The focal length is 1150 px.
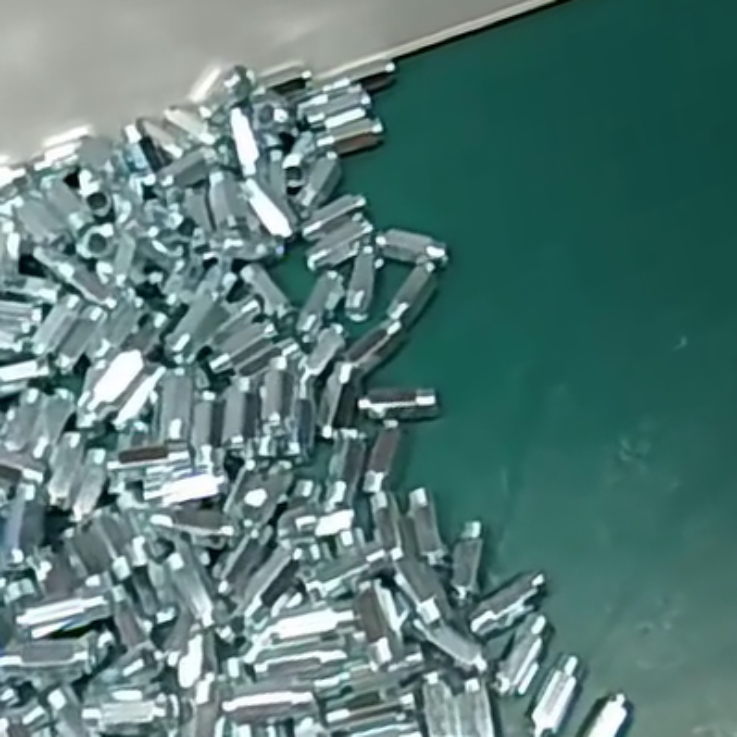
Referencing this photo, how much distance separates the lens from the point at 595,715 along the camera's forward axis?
350mm

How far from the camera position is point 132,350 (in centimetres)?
42.2

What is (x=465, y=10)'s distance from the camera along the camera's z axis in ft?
1.618

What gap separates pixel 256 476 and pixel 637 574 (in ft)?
0.440

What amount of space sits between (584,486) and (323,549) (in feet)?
0.304

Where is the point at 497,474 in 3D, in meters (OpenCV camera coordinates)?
(0.046, 0.037, 0.402)

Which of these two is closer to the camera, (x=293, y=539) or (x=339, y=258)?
(x=293, y=539)

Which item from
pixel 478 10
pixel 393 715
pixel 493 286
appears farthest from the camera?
pixel 478 10

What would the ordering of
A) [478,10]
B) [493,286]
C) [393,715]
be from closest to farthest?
[393,715]
[493,286]
[478,10]

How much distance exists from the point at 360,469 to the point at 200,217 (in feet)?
0.400

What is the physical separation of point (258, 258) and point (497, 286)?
0.304 ft

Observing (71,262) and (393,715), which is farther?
(71,262)

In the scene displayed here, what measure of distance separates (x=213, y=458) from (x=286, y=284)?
8.0cm

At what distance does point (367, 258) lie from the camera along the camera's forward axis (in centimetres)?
43.8

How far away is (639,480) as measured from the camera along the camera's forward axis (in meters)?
0.395

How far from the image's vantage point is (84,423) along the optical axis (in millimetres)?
420

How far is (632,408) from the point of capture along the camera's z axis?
1.357ft

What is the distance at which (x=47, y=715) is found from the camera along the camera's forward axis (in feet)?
1.218

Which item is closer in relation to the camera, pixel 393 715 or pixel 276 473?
pixel 393 715

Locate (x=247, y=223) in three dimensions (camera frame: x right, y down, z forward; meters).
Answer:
(-0.047, -0.057, 0.451)

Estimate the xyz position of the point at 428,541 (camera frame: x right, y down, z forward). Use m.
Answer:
(0.021, 0.058, 0.385)

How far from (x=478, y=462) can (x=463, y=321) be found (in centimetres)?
5.7

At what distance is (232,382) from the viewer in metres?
0.411
